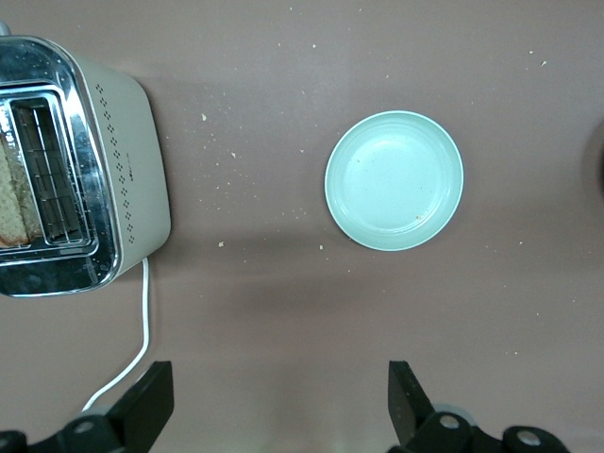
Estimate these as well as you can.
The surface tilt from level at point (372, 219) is 4°.
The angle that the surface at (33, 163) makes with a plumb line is 20°.
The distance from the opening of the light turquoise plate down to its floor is 1.3 centimeters.
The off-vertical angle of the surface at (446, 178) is 67°.
